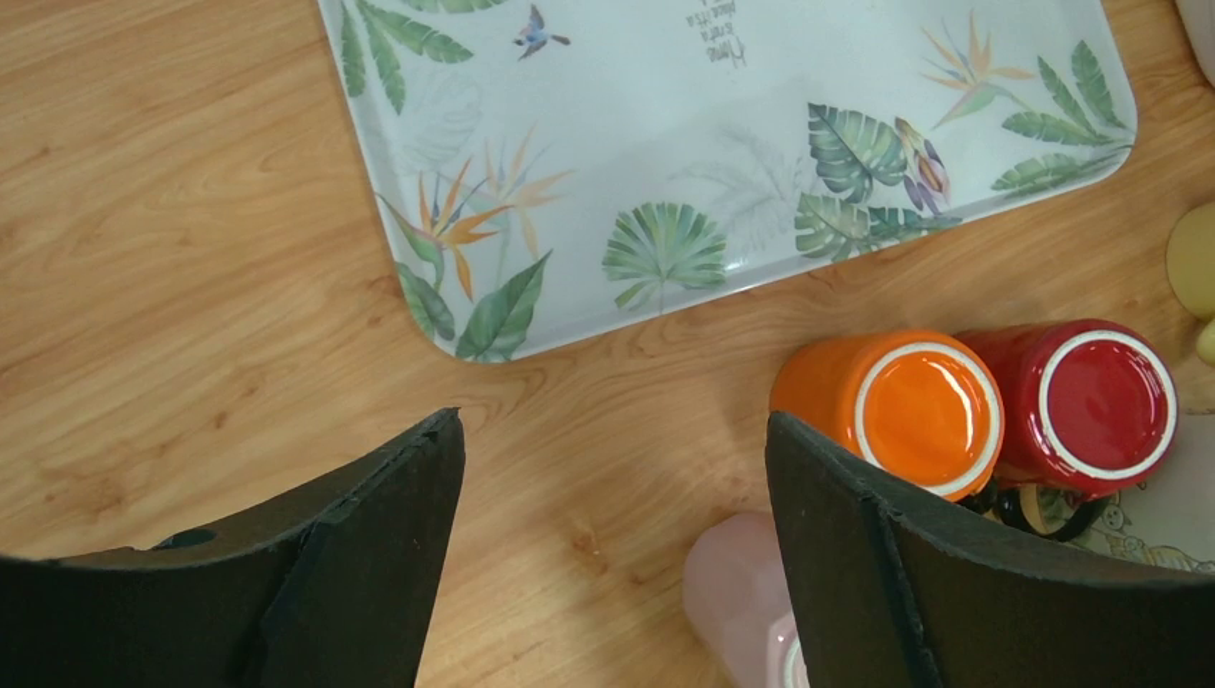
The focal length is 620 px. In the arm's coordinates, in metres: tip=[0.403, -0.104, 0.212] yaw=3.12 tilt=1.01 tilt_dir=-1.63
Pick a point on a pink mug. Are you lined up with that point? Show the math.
Pink mug: pixel (738, 588)
Spot straight below the gripper: (590, 423)
Offset right in the image ≈ 0.066 m
Offset up in the image ≈ -0.073 m
Image right, in the arm's axes = (cos(yaw), sin(yaw)) = (cos(3.12), sin(3.12)) = (-1.000, 0.022)
Image up, in the arm's axes = (-sin(yaw), cos(yaw)) = (-0.022, -1.000)
Move = offset right × image right + offset up × image up = 0.066 × (-1.000, 0.022) + (-0.073) × (-0.022, -1.000) = (-0.064, 0.074) m
Target = tip + move = (0.403, -0.104) + (-0.064, 0.074) = (0.339, -0.030) m
Distance to move = √((-0.064)² + 0.074²) = 0.098 m
Lined up (within 0.02 m)? 0.098 ≥ 0.02, so no
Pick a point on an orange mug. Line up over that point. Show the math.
Orange mug: pixel (901, 409)
Spot straight below the gripper: (590, 423)
Offset right in the image ≈ 0.138 m
Offset up in the image ≈ 0.008 m
Image right, in the arm's axes = (cos(yaw), sin(yaw)) = (cos(3.12), sin(3.12)) = (-1.000, 0.022)
Image up, in the arm's axes = (-sin(yaw), cos(yaw)) = (-0.022, -1.000)
Move = offset right × image right + offset up × image up = 0.138 × (-1.000, 0.022) + 0.008 × (-0.022, -1.000) = (-0.138, -0.005) m
Target = tip + move = (0.403, -0.104) + (-0.138, -0.005) = (0.265, -0.109) m
Distance to move = √((-0.138)² + (-0.005)²) = 0.138 m
Lined up before the move (within 0.02 m)? 0.138 ≥ 0.02, so no
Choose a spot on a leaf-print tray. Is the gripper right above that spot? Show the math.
Leaf-print tray: pixel (688, 131)
Spot straight below the gripper: (590, 423)
Offset right in the image ≈ 0.052 m
Offset up in the image ≈ 0.168 m
Image right, in the arm's axes = (cos(yaw), sin(yaw)) = (cos(3.12), sin(3.12)) = (-1.000, 0.022)
Image up, in the arm's axes = (-sin(yaw), cos(yaw)) = (-0.022, -1.000)
Move = offset right × image right + offset up × image up = 0.052 × (-1.000, 0.022) + 0.168 × (-0.022, -1.000) = (-0.056, -0.167) m
Target = tip + move = (0.403, -0.104) + (-0.056, -0.167) = (0.347, -0.271) m
Distance to move = √((-0.056)² + (-0.167)²) = 0.176 m
Lined up (within 0.02 m)? 0.176 ≥ 0.02, so no
